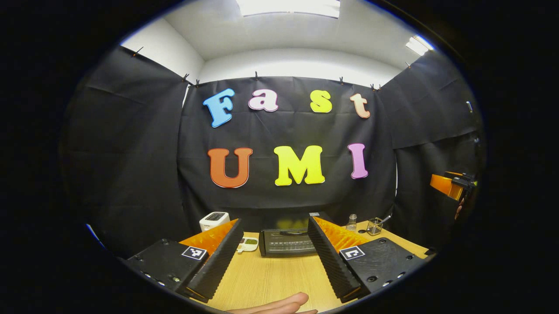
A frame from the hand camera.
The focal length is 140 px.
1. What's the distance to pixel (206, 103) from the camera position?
89.2 centimeters
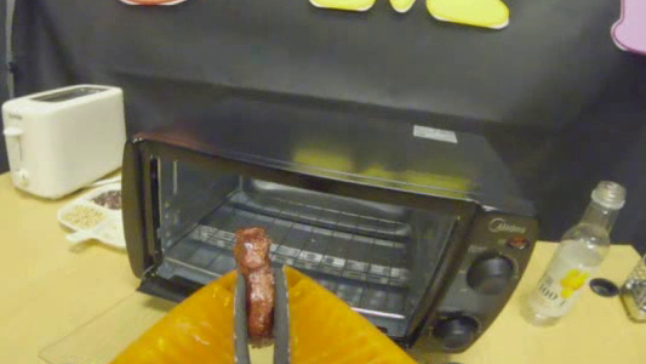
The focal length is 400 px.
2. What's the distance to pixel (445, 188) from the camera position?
29.0 centimeters
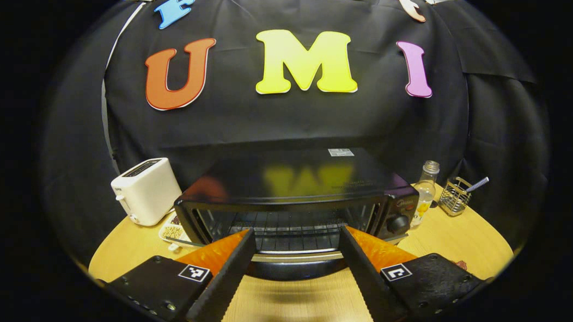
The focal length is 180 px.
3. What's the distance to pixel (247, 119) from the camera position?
49.2 centimeters
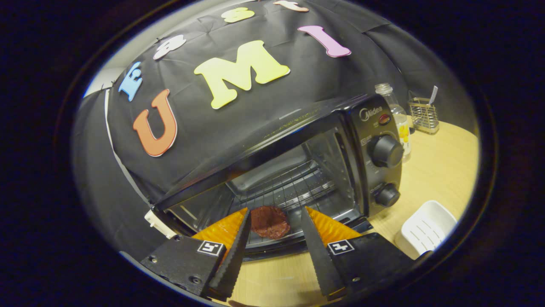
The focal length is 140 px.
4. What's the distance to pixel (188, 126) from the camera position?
48.4 centimeters
